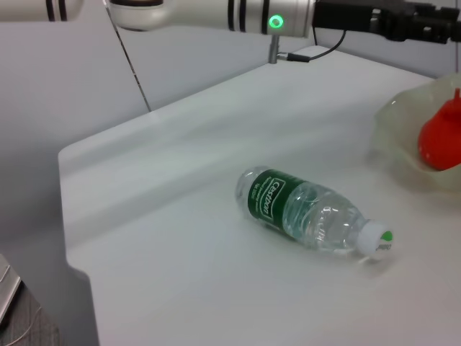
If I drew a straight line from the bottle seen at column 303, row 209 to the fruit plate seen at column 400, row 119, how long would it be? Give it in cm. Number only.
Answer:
20.6
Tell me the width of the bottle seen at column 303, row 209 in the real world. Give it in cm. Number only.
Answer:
6.1
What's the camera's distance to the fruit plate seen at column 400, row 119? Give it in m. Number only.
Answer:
0.542
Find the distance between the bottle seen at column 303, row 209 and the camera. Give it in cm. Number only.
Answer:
42.7
